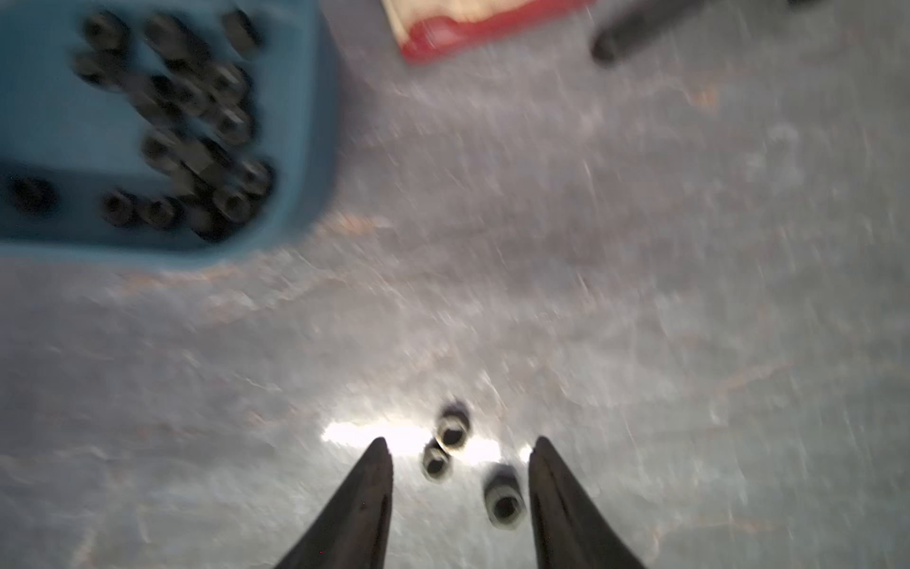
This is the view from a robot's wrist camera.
Query: Exercise: find the lateral displacement from the fingertips to the black nut seen at 238,28.
Result: 0.126 meters to the left
Query: For the black nut seen at 238,28, give the up-or-down offset from the gripper's boresight in the wrist image.
Result: 0.126 meters up
Query: What forward advance puts the fingertips level with the black nut seen at 238,28?
Result: 0.158 meters
